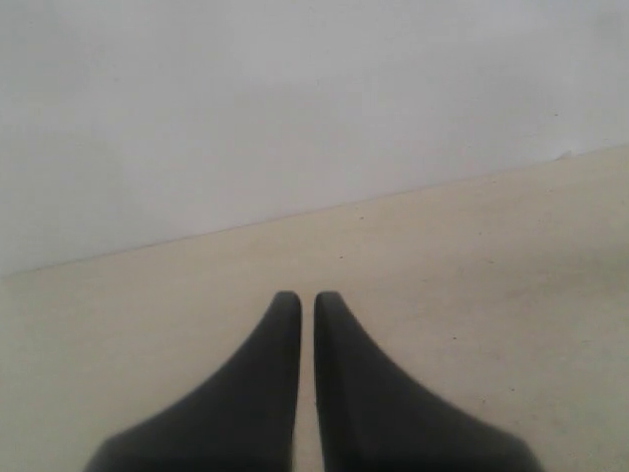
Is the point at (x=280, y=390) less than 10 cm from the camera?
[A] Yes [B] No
A
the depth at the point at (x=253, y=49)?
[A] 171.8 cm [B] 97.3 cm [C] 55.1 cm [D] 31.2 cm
C
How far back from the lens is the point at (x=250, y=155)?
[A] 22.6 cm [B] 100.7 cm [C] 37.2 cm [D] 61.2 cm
D
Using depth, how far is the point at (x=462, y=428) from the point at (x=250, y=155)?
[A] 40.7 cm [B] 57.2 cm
B
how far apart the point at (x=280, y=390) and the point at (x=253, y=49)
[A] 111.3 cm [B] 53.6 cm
B
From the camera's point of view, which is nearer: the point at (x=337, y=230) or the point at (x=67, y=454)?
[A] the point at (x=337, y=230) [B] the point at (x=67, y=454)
B
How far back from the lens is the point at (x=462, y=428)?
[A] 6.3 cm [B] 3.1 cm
A
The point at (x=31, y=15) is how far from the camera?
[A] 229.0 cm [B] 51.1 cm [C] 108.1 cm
B
